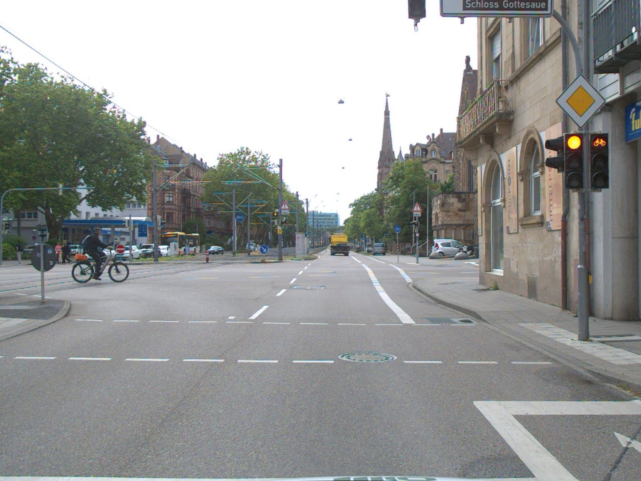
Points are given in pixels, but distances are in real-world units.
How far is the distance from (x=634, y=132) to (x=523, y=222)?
493 cm

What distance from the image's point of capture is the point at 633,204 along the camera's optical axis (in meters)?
11.8

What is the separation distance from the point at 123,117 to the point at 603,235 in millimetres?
70624

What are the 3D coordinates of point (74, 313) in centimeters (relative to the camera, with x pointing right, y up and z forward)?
(-500, -141, 1343)

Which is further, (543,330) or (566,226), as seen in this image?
(566,226)

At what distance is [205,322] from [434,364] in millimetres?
5544

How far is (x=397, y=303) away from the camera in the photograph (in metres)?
17.1

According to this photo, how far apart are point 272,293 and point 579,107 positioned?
37.8 ft

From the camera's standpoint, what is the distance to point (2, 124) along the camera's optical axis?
6806 centimetres

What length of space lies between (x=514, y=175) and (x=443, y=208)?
55.0 metres

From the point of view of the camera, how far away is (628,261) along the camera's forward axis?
38.9ft

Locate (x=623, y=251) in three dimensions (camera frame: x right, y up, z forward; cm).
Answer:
(568, -21, 1189)

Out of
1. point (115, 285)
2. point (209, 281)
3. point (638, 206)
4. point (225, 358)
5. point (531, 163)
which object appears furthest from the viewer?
point (209, 281)

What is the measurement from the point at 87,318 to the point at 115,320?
0.78 meters

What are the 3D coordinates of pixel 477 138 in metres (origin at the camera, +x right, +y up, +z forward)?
(5.02, 3.12, 20.50)

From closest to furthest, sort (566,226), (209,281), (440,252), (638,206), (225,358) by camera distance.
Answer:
(225,358) → (638,206) → (566,226) → (209,281) → (440,252)

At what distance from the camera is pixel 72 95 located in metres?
69.1

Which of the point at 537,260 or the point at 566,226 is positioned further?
the point at 537,260

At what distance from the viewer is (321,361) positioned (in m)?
8.10

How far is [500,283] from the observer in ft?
62.3

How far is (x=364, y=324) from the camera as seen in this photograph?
12.1 metres

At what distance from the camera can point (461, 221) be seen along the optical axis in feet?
235
